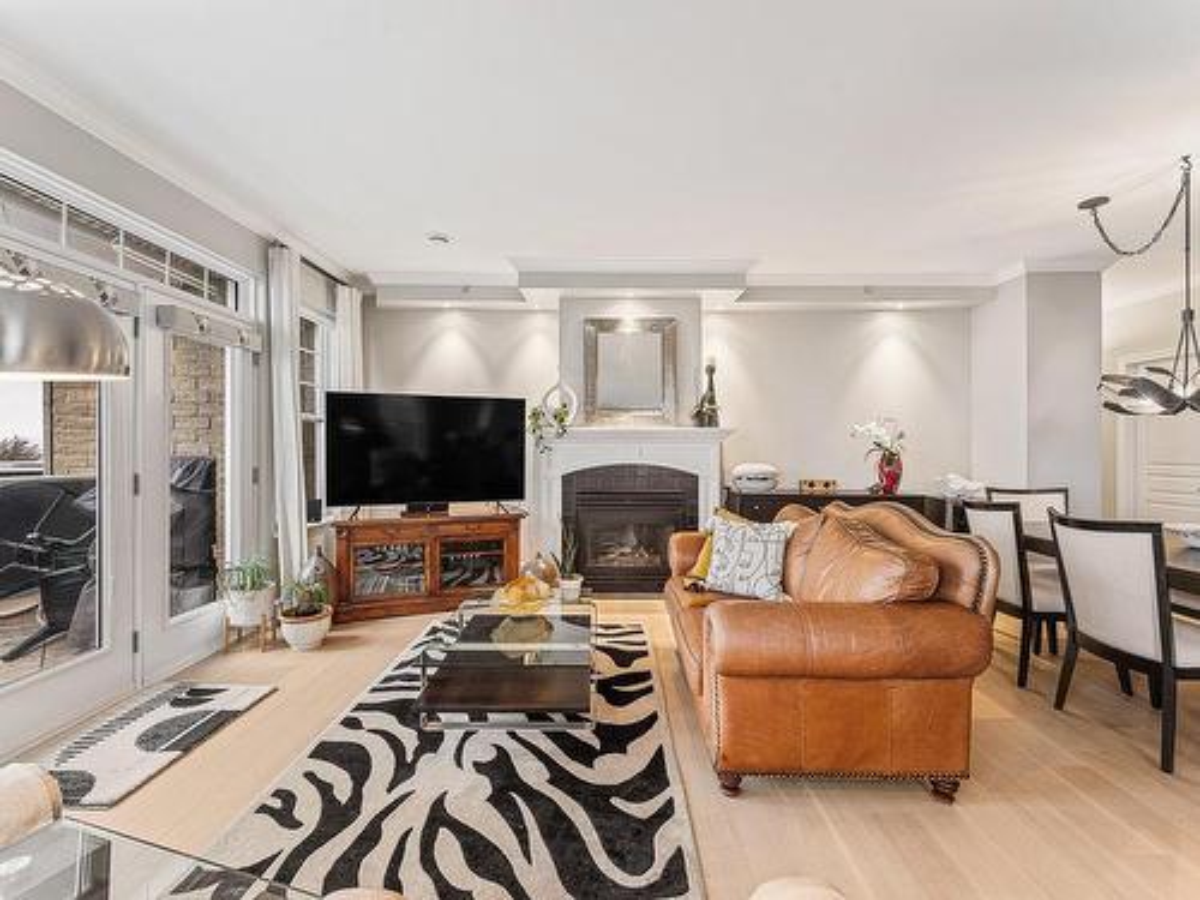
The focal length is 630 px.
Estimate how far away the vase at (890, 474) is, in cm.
533.0
